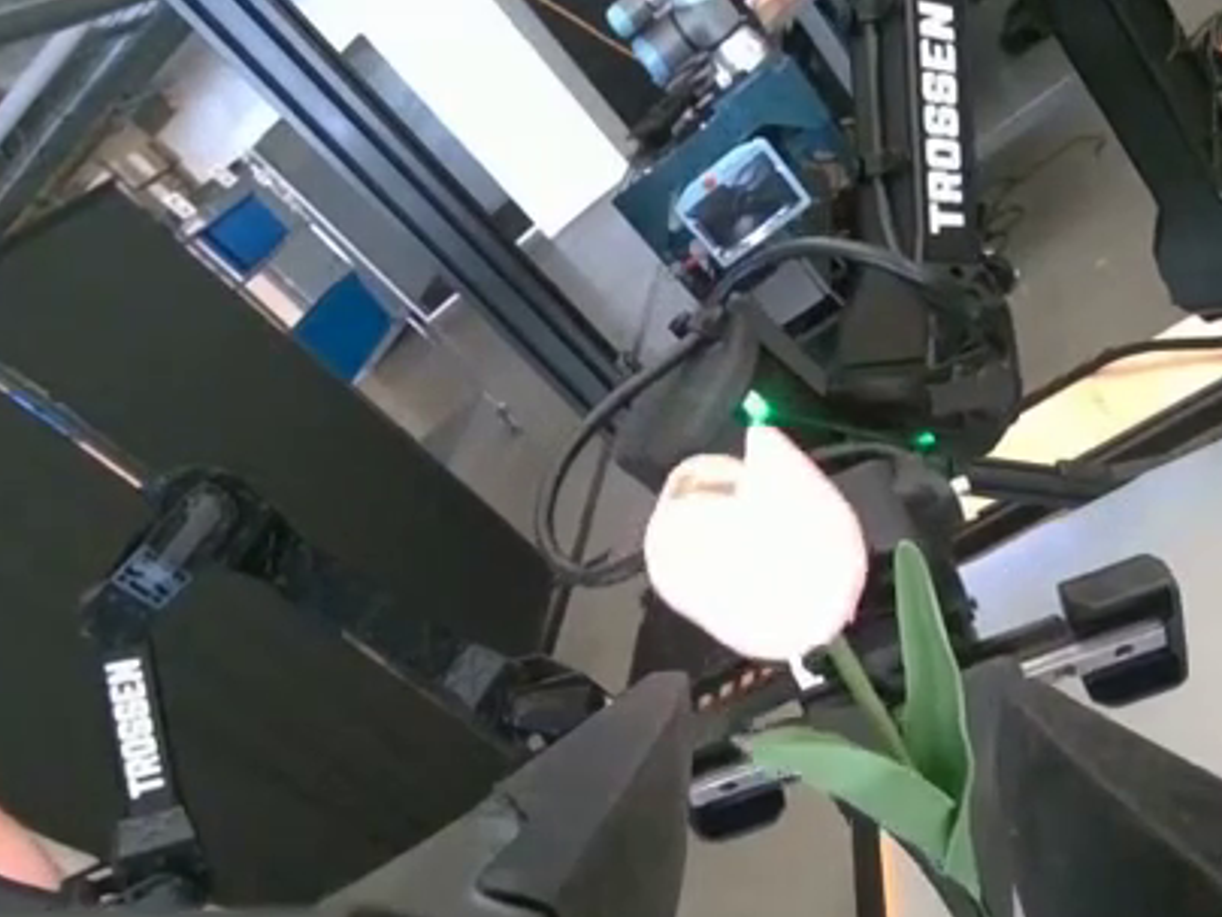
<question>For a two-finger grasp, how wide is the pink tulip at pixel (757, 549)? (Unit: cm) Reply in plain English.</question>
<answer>For the pink tulip at pixel (757, 549), the width is 4.0 cm.</answer>
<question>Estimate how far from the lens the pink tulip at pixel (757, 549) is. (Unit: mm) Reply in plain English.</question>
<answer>The pink tulip at pixel (757, 549) lies at roughly 165 mm from the camera.</answer>
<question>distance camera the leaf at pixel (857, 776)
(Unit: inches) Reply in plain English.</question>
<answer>The leaf at pixel (857, 776) appears at a camera distance of 8.4 in.</answer>
